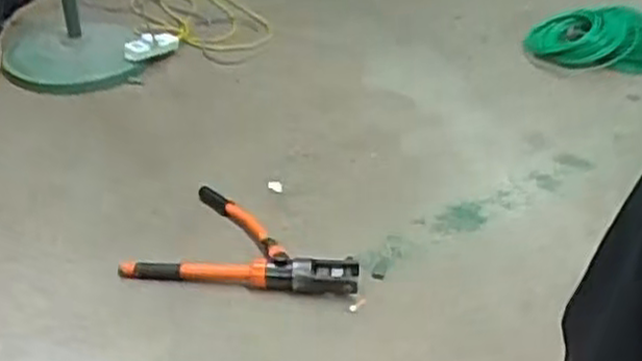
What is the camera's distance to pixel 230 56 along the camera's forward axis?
8.403 ft

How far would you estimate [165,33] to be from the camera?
7.786 ft

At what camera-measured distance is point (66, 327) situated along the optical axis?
1401mm

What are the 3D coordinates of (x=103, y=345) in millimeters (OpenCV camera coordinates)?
(-373, 284, 1379)

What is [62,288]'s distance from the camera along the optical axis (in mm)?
1482

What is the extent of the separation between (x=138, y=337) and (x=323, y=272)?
13.75 inches

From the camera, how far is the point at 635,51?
2684 mm

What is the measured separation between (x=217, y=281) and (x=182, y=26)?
116.2 cm

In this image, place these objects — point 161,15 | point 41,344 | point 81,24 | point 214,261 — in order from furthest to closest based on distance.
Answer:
point 161,15 → point 81,24 → point 214,261 → point 41,344

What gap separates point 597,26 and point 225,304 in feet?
6.10

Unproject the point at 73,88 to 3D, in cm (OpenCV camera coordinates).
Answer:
(-70.3, -26.0, 228.7)

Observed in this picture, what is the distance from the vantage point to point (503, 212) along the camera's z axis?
5.791 ft

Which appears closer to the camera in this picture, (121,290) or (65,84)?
(121,290)

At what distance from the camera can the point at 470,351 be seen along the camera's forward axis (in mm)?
1389

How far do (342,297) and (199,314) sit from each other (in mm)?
260

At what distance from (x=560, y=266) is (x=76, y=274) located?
3.006 feet

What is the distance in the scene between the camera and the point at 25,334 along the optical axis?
1.38m

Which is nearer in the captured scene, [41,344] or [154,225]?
[41,344]

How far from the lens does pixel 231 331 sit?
1.41m

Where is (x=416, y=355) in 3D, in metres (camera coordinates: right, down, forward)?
(0.165, 0.304, 1.384)

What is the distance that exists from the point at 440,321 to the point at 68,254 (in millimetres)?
715

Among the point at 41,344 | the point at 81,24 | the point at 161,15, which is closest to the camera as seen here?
the point at 41,344

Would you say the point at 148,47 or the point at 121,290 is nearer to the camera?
the point at 121,290
